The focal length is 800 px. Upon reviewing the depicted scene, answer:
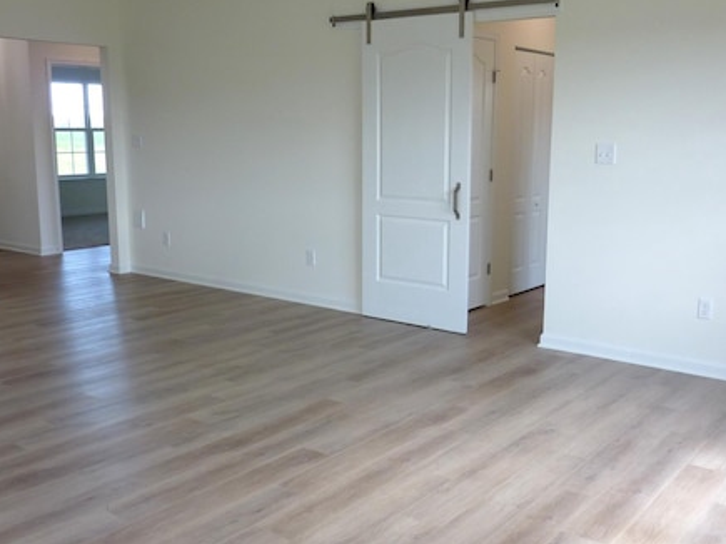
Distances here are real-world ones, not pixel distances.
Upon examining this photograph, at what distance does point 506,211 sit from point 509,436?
3.12m

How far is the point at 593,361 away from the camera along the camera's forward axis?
4.82 meters

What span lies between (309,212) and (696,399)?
3.33 metres

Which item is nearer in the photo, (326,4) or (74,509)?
(74,509)

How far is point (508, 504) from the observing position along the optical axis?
2994 millimetres

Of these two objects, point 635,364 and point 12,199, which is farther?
point 12,199

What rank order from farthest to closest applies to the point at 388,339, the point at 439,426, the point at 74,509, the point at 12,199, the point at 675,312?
the point at 12,199 → the point at 388,339 → the point at 675,312 → the point at 439,426 → the point at 74,509

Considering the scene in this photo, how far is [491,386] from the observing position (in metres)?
4.39

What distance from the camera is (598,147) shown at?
475 cm

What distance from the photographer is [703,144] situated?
4352 millimetres

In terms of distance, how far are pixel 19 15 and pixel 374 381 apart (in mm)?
4583

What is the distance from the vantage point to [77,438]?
3.71m

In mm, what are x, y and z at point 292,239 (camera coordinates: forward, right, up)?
(6513, -560, 261)

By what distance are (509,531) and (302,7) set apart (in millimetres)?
4516

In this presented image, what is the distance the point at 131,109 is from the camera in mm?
7603

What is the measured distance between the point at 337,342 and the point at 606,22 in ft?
8.49

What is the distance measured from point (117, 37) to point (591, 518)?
6.38m

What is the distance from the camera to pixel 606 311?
4.86m

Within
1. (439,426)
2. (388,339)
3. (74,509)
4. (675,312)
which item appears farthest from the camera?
(388,339)

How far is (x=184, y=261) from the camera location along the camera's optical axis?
7.41m

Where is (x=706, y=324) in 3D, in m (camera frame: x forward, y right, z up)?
(4.47, 1.96, -0.30)

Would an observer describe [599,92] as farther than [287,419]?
Yes

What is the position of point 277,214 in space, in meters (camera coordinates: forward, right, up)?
(6.57, -0.68, 0.47)
